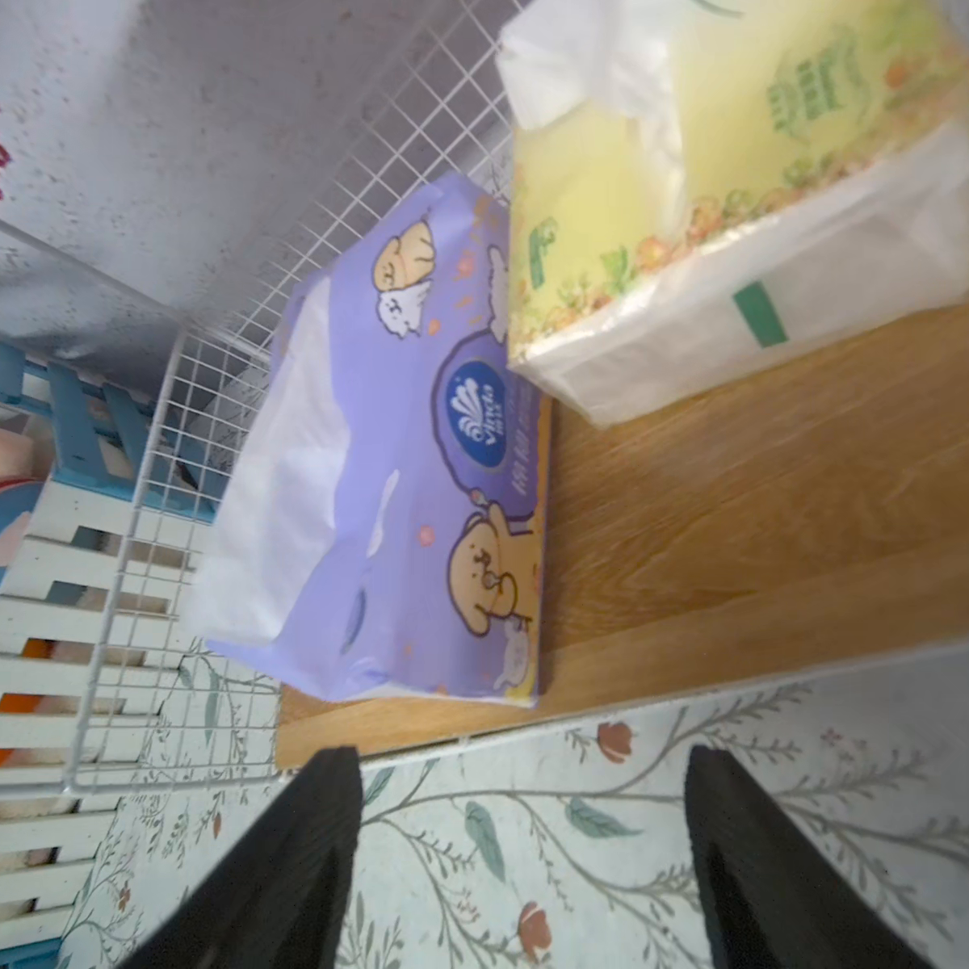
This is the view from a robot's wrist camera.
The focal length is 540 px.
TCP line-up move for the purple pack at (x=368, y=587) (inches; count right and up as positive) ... -1.5, +0.3
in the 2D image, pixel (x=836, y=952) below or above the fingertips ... below
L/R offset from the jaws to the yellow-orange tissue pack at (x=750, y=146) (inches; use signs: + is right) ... +1.7
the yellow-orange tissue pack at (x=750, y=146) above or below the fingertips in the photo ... above
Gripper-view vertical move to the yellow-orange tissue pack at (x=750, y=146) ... up
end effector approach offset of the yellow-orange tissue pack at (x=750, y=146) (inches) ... 2.2
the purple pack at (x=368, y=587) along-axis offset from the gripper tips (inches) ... 1.6
